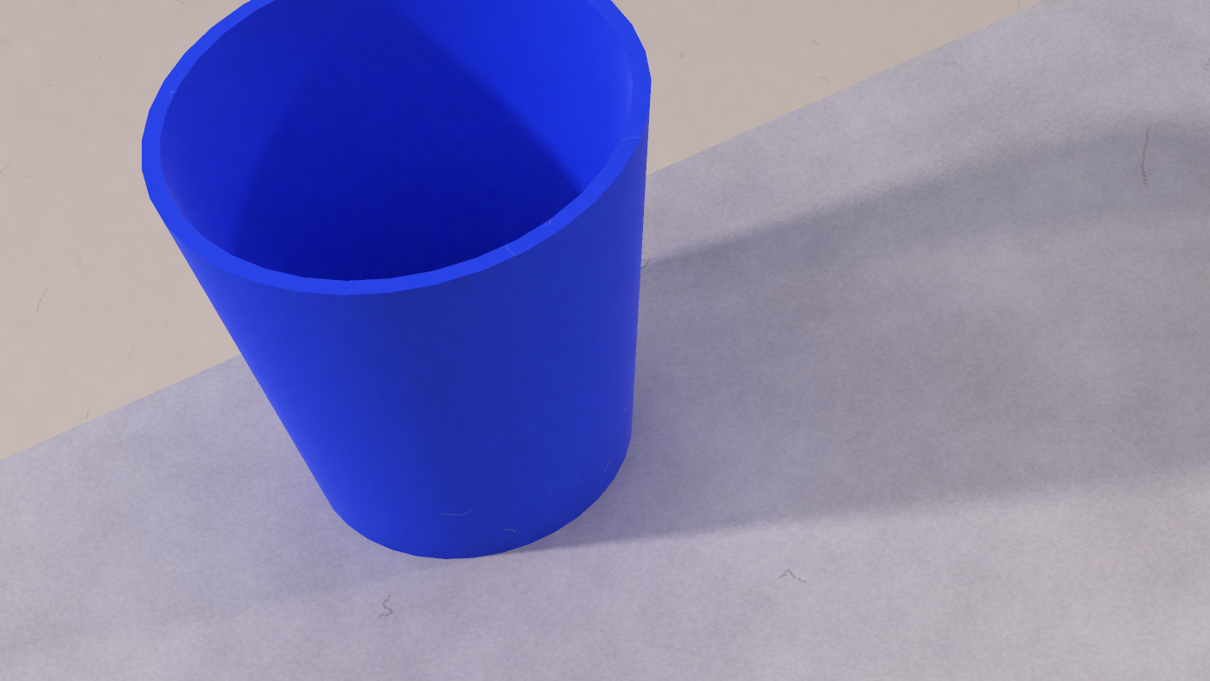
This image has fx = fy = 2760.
How far is pixel 289,151 from where the picture was taken, in m? Return JSON. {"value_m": 0.477}
I want to know how far the cup @ 410,184 is from the camera. Use m. Return JSON. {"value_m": 0.492}
Tell me the distance between the camera and pixel 140,105. Use m. Return JSON. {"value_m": 1.574}
For this image, determine the depth of pixel 352,509. Use m. Return JSON. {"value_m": 0.474}
Any idea how far pixel 358,409 is from pixel 140,105, in m? Return JSON. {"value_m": 1.166}
How much distance separates the camera from pixel 358,409, in m? Return JSON. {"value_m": 0.439}
